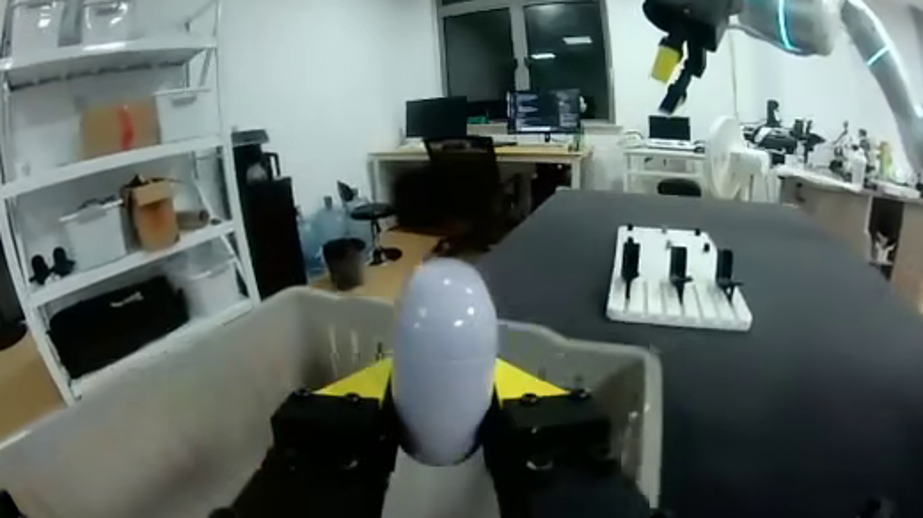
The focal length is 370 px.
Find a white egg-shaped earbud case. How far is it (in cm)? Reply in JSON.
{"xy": [441, 350], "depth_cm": 8.0}
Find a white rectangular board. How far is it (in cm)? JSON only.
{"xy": [675, 307], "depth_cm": 30.6}
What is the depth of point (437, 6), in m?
3.409
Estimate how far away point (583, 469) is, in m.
0.061
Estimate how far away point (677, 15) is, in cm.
33.3
